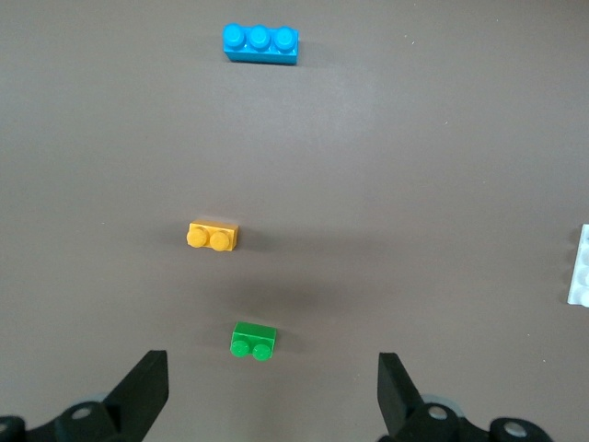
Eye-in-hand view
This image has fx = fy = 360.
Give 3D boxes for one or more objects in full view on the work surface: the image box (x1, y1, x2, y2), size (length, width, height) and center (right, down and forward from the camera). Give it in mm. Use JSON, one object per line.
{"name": "blue toy brick", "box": [223, 23, 298, 64], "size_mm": [92, 36, 55], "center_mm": [-42, -226, 464]}
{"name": "yellow toy brick", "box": [187, 219, 238, 251], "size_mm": [66, 32, 53], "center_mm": [-114, 18, 507]}
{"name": "green toy brick", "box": [231, 322, 277, 361], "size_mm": [62, 32, 54], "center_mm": [-60, 179, 533]}

